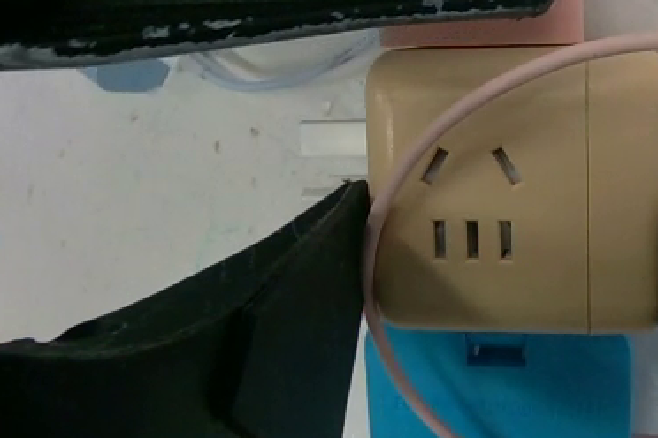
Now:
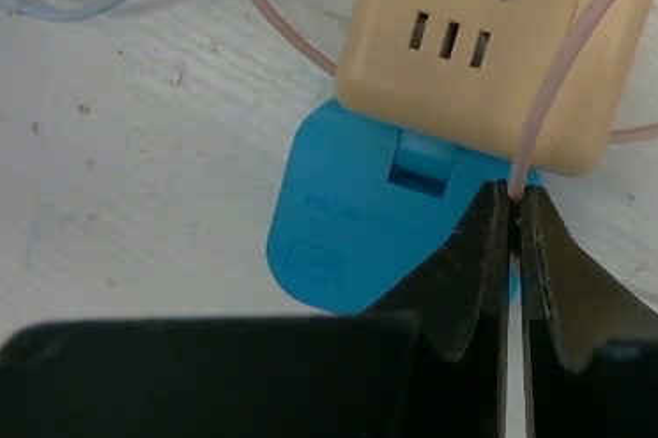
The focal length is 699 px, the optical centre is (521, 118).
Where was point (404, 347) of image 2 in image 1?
on the gripper
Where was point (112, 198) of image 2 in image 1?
[267, 214]
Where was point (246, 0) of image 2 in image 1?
hidden
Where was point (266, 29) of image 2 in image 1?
hidden
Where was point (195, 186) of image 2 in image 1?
hidden
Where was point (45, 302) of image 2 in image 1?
hidden
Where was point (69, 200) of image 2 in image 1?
[235, 212]
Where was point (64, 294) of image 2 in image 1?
hidden
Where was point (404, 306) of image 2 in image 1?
on the gripper
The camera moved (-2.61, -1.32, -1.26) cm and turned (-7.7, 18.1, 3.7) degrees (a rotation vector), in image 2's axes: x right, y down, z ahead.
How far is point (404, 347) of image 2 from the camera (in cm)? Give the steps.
Same point in image 1: it moves with the camera, so can't triangulate
Estimated depth ≈ 3.5 cm
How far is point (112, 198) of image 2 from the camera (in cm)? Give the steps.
Same point in image 1: (267, 214)
Lens distortion: small
Without the rotation = (267, 214) rotated by (7.7, -18.1, -3.7) degrees = (-16, 155)
Parallax in x = -16 - 112 = -128 px
Pixels from centre = -16 - 521 = -537 px
Depth = (focal length · move right - pixels from centre · move ahead) / parallax = (699 · (-2.61) - (-537) · (-1.26)) / (-128) = (-1824.39 - 676.62) / (-128) = -2501.01 / (-128) = 19.5 cm
